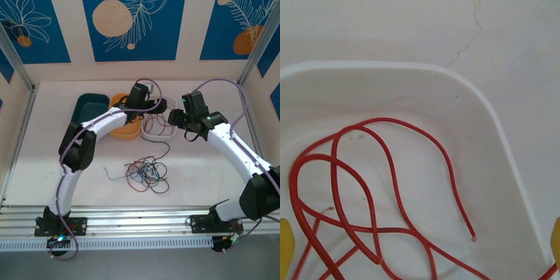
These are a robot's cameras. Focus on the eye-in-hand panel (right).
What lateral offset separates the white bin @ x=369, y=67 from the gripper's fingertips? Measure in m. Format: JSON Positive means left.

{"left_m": 0.031}

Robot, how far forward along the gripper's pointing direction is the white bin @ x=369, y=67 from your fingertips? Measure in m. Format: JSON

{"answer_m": 0.093}

